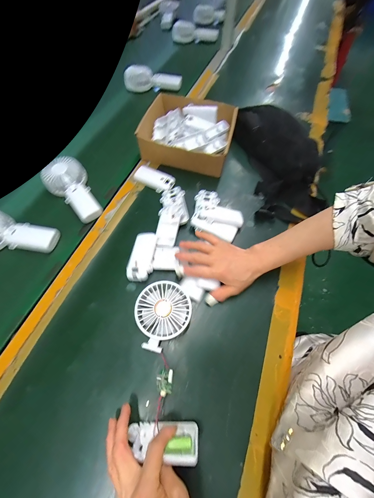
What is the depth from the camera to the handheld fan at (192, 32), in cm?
85.0
